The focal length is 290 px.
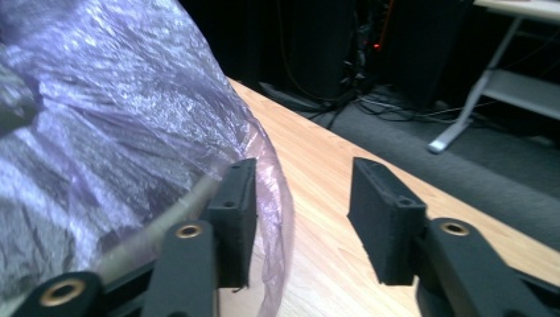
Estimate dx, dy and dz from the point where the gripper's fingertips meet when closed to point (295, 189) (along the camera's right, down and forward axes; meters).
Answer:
(0.012, 0.035, 0.276)

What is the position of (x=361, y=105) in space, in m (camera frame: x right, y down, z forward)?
(0.546, -0.357, 1.918)

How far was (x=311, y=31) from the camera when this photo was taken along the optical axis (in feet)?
4.932

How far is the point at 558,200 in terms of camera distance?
4.355 ft

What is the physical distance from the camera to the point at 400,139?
1637mm

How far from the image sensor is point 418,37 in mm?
1589

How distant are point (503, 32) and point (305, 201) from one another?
165.4cm

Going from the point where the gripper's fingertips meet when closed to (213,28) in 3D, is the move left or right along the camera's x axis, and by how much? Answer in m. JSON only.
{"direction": "left", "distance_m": 0.357}

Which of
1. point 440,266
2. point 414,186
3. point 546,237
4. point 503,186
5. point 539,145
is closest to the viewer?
point 440,266

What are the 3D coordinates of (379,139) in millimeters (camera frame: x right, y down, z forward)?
(566, -108, 1620)

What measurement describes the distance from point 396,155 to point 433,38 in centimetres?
62.8

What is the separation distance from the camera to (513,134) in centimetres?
171.6

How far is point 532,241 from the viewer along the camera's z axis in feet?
1.139

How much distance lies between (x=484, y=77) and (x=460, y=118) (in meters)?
0.260

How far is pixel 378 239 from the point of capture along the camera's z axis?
80 mm

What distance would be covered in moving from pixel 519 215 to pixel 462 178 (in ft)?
0.865

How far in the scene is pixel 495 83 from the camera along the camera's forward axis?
1.528m

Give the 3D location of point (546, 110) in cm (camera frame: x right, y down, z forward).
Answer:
(133.4, -24.1, 142.8)

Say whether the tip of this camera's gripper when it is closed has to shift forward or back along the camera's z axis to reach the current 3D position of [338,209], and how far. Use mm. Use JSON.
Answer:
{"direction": "forward", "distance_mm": 256}

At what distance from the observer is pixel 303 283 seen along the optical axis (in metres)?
0.290

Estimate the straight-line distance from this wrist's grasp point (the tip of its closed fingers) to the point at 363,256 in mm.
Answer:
244

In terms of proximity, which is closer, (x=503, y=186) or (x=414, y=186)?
(x=414, y=186)

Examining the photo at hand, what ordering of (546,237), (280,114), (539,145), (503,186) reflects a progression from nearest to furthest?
(280,114) → (546,237) → (503,186) → (539,145)

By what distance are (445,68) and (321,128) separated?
1321 millimetres

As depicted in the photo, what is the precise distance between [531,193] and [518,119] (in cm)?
55.7

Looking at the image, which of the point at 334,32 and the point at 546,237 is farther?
the point at 334,32

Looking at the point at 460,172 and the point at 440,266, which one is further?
the point at 460,172
